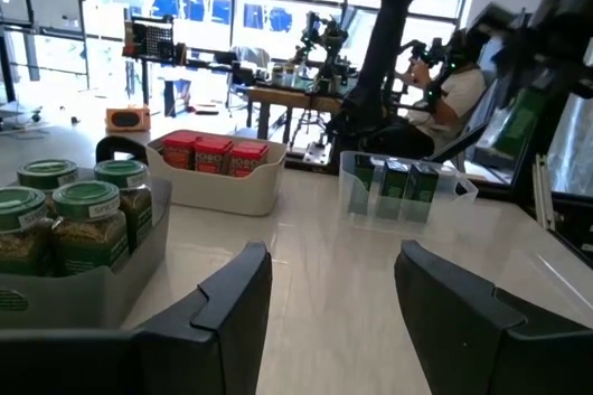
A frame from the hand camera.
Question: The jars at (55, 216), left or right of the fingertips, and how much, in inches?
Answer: 8.2 in left

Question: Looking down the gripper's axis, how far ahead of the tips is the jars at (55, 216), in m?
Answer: 0.173 m

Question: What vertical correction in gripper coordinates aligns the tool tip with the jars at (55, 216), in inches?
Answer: 2.3 in down

